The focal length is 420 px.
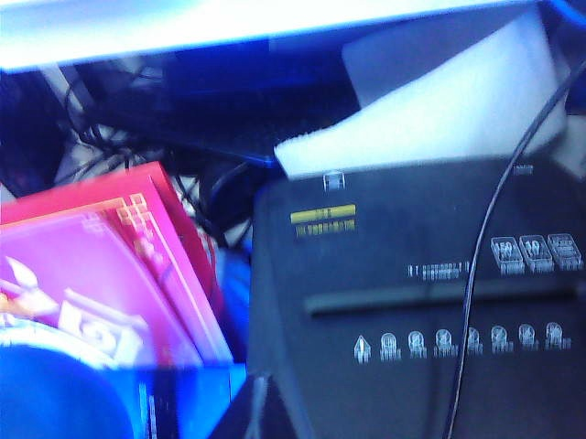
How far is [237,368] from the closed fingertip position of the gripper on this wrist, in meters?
0.427

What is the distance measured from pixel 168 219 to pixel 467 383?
30.0 cm

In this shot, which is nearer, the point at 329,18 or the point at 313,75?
the point at 329,18

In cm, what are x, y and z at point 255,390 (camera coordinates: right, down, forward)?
(-0.9, 3.7, 9.0)

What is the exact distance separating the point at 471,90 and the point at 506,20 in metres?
0.069

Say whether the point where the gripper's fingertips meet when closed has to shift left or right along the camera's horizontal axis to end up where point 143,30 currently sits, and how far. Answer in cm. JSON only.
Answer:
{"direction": "left", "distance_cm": 12.2}

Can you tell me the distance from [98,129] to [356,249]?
630 mm

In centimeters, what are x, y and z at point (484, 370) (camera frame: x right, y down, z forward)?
(13.8, 11.3, 31.0)

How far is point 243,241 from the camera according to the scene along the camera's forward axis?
0.629 m

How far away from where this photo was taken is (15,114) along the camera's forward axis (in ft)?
2.225

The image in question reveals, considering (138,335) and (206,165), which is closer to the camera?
(138,335)

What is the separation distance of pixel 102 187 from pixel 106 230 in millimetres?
44

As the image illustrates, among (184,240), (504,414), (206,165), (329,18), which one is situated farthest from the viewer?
(206,165)

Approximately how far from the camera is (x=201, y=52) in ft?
2.396

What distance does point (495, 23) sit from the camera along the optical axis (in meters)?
0.390

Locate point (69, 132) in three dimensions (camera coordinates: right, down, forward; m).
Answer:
(-0.454, -0.171, 0.830)

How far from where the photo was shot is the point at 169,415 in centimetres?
47.3

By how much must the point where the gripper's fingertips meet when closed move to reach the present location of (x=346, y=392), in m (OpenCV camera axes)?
(0.045, 0.092, 0.213)

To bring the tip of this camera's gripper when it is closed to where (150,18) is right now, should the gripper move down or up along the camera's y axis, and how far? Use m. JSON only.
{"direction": "up", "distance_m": 0.202}

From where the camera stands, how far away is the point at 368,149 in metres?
0.465

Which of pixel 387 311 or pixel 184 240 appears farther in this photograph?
pixel 184 240

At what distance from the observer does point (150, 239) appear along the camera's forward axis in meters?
0.420

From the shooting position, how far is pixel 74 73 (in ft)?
2.580

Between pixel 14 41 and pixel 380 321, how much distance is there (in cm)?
38.6

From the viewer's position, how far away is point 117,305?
464 mm

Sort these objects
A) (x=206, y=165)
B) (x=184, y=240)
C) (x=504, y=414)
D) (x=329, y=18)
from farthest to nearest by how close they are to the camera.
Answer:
(x=206, y=165) → (x=184, y=240) → (x=329, y=18) → (x=504, y=414)

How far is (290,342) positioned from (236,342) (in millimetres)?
217
